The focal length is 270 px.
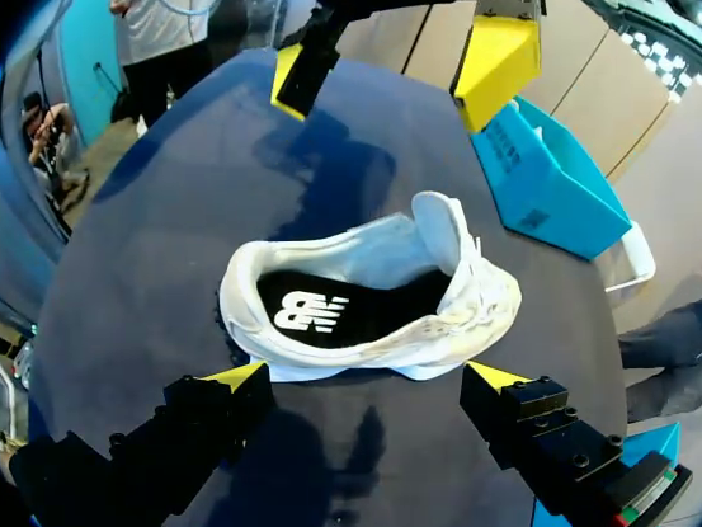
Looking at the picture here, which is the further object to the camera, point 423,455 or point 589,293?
point 589,293

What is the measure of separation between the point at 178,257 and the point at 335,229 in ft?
0.593

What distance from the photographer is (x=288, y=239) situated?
0.931ft

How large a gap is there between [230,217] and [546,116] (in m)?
0.755

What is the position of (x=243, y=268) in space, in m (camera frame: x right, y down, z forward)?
(-0.058, 0.002, 0.135)

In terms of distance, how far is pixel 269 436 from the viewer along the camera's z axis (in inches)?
7.19

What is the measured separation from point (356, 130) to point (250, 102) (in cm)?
21.4

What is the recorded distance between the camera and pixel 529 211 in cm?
34.1

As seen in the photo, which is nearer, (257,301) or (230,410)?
(230,410)

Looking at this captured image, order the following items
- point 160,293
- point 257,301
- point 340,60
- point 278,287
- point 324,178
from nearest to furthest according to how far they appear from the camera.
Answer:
point 257,301 < point 278,287 < point 160,293 < point 324,178 < point 340,60

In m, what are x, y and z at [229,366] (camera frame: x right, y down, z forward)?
(-0.108, 0.089, 0.205)

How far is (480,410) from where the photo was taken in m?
0.082

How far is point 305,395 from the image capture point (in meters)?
0.208

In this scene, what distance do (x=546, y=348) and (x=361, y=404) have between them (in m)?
0.269

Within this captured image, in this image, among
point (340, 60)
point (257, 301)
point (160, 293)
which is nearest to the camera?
point (257, 301)

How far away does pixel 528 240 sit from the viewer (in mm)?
384

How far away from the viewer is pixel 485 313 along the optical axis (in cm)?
20.1

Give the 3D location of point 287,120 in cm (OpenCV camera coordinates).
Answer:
(-11.1, -24.4, 40.1)

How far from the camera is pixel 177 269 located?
0.775ft

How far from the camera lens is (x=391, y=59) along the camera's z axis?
56.12 inches

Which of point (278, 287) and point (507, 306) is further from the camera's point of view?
point (507, 306)

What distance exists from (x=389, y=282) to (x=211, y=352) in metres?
0.170

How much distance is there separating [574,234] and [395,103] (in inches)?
18.30
